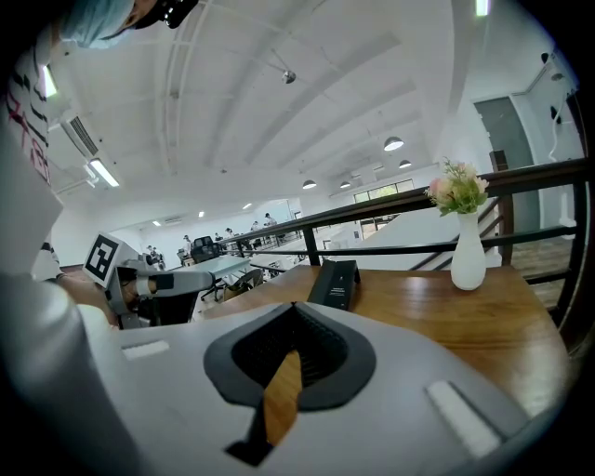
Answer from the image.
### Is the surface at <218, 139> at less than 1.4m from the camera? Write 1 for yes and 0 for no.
0

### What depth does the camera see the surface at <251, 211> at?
5.77m

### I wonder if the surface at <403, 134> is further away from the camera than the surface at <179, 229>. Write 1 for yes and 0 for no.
0

